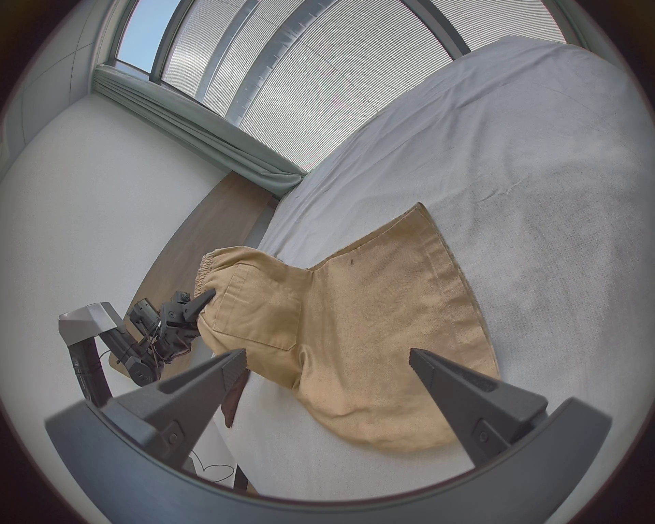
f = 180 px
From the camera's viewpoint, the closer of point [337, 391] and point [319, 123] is point [337, 391].
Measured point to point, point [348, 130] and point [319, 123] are 19.8 centimetres apart.
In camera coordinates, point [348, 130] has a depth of 99.5 centimetres.
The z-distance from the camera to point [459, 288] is 14.6 centimetres.
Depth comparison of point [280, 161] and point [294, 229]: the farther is point [280, 161].
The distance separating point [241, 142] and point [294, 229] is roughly 91.7 centimetres.
